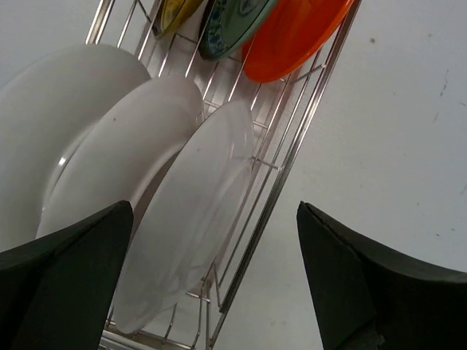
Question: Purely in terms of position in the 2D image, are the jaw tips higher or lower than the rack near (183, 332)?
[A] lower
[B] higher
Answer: B

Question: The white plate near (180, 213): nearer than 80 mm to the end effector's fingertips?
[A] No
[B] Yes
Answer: B

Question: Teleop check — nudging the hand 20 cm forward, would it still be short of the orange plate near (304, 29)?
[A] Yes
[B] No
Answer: B

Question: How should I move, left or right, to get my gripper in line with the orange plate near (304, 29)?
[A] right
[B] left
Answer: A

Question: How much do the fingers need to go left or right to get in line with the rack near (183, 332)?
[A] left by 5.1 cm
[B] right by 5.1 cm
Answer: A

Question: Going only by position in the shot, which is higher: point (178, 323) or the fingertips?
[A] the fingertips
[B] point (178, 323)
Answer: A

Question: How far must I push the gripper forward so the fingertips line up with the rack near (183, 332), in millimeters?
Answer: 14 mm

